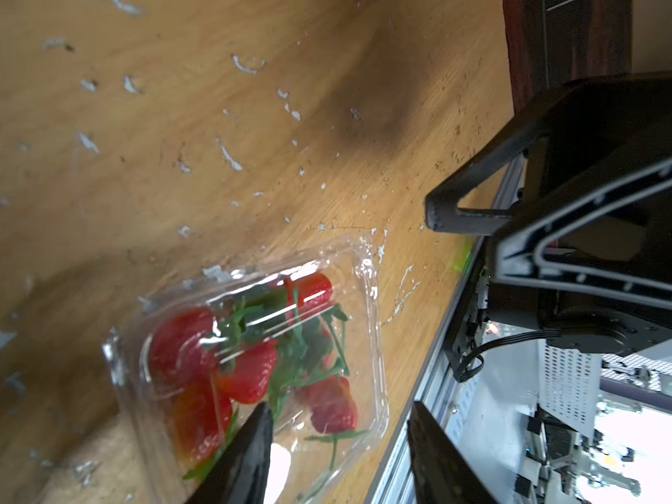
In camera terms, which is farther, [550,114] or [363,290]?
[363,290]

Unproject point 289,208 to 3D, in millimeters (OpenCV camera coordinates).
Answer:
(-24, -21, 142)

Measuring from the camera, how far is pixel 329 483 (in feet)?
0.588

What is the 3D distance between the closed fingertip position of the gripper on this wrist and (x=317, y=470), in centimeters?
10.2

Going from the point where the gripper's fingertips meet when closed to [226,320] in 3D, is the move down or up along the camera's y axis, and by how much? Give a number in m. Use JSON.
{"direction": "up", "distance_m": 0.025}

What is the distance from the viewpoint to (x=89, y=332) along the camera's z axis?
88mm

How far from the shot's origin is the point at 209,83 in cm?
10.9

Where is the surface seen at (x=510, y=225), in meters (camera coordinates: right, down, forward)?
(0.058, -0.008, 0.095)

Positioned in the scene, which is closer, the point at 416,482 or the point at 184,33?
the point at 416,482

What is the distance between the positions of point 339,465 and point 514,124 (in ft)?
0.686

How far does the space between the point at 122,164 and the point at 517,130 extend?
156 millimetres

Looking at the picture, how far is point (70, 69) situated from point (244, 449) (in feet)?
0.370

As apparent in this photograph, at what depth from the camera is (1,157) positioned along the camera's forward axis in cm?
7.2

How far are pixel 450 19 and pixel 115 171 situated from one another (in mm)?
299

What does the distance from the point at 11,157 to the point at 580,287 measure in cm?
17.6

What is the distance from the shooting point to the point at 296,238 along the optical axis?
14.7cm

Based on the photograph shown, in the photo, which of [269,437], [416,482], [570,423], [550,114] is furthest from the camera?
[570,423]

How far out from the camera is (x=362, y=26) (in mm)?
171

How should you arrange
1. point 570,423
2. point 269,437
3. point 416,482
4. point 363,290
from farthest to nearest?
point 570,423 > point 363,290 > point 269,437 > point 416,482

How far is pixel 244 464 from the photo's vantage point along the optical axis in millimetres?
72

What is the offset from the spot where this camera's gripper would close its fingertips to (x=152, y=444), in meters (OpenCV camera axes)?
(-0.064, 0.013, 0.004)

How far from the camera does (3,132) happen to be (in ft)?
0.237

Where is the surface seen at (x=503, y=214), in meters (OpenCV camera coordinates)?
(0.077, -0.016, 0.133)

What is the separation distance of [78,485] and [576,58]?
0.632 metres

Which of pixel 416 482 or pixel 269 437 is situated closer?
pixel 416 482

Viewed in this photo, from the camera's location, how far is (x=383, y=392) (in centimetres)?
21.9

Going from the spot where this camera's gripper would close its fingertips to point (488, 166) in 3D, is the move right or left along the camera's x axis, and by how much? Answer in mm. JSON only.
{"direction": "right", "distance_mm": 71}
